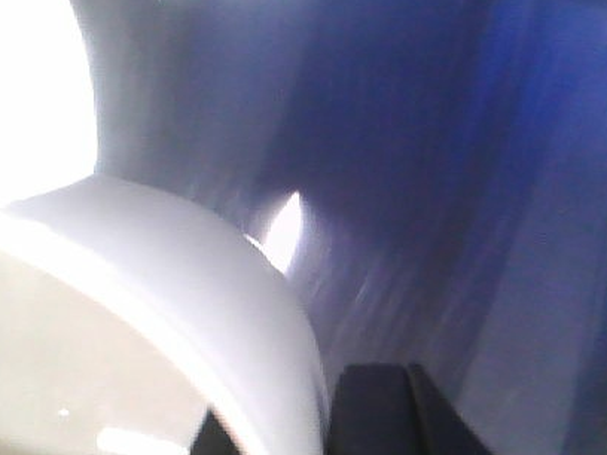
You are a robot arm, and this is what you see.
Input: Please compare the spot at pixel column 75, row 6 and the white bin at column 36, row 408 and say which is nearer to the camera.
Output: white bin at column 36, row 408
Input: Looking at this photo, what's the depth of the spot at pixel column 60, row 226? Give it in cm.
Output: 8.9
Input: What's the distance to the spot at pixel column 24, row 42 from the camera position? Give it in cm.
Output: 39.5
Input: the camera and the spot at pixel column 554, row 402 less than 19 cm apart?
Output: No.
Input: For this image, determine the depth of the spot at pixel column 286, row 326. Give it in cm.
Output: 11.4
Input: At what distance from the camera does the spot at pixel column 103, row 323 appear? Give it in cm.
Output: 14.3
